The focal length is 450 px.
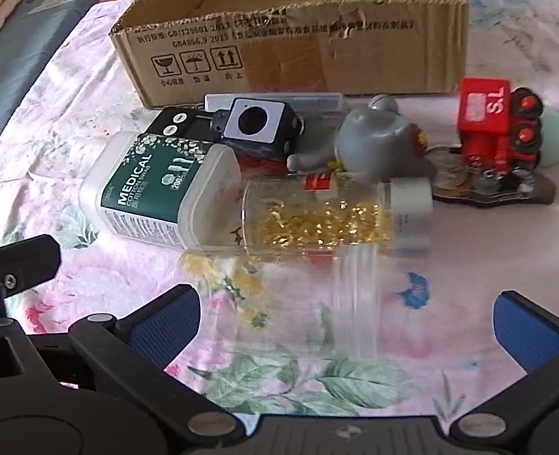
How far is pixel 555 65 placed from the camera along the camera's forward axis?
29.4 centimetres

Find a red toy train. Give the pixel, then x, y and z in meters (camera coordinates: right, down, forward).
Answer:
(498, 124), at (0.117, -0.055, 0.223)

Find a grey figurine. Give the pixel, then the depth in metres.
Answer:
(370, 139), 0.224 metres

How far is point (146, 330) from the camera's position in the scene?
106mm

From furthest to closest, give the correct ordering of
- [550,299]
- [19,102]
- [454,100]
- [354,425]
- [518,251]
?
[19,102], [454,100], [518,251], [550,299], [354,425]

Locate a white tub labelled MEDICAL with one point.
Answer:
(156, 194)

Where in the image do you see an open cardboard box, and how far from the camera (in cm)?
[302, 59], 29.3 cm

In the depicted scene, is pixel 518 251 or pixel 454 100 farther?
pixel 454 100

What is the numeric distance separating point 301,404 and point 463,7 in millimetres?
240

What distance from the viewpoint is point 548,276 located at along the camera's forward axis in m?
0.210

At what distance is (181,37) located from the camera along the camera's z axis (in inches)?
11.44

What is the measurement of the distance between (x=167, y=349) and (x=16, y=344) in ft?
0.143

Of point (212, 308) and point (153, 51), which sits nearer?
point (212, 308)

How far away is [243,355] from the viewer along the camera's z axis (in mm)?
226

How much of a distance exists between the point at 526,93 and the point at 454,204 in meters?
0.077

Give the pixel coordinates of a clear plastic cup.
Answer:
(352, 299)

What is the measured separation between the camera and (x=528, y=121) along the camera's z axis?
0.717 ft

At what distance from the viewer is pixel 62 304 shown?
267 mm

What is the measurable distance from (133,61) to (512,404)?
1.082 feet

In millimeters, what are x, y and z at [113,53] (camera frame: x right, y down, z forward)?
(-179, -176, 434)

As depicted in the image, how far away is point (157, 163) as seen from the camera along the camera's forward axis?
10.19 inches

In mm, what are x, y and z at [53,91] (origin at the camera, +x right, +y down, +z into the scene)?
(-240, -134, 422)
